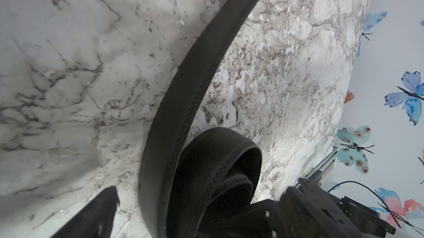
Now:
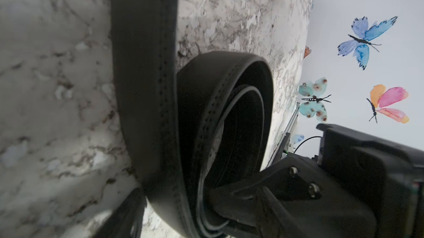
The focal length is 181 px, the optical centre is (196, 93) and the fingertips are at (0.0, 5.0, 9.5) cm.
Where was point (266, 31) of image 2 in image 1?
[302, 60]
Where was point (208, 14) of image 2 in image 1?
[260, 37]
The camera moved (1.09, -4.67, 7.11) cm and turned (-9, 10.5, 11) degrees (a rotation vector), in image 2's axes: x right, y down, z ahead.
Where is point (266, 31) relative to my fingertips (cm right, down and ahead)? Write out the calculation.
In image 1: (302, 60)
Lens distortion: small
Without the rotation = (302, 60) rotated by (9, -10.5, -11) degrees = (255, 17)
Parallax in y = 17 − 31 = -14 px
Pixels from centre = 17 − 93 = -76 px
Depth = (focal length × move down − pixels from centre × move ahead) ÷ parallax = (181 × (-4.67) − (-76) × 7.11) ÷ (-14) = (-845.27 − (-540.36)) ÷ (-14) = -304.91 ÷ (-14) = 21.8 cm
Right of the camera ≈ 8.4 cm
Down from the camera ≈ -7.0 cm
Offset = (right, down, depth) − fingertips = (8.4, -7.0, 21.8) − (0.0, 5.0, 9.5) = (8.4, -12.0, 12.3) cm
Between the fingers? no
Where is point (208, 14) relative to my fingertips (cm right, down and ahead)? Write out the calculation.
In image 1: (260, 37)
Lens distortion: small
Without the rotation = (260, 37) rotated by (9, -10.5, -11) degrees = (213, -1)
Parallax in y = -1 − 14 = -15 px
Pixels from centre = -1 − 93 = -94 px
Depth = (focal length × move down − pixels from centre × move ahead) ÷ parallax = (181 × (-4.67) − (-94) × 7.11) ÷ (-15) = (-845.27 − (-668.34)) ÷ (-15) = -176.93 ÷ (-15) = 11.8 cm
Right of the camera ≈ 0.8 cm
Down from the camera ≈ -4.8 cm
Offset = (right, down, depth) − fingertips = (0.8, -4.8, 11.8) − (0.0, 5.0, 9.5) = (0.8, -9.8, 2.3) cm
Between the fingers? no
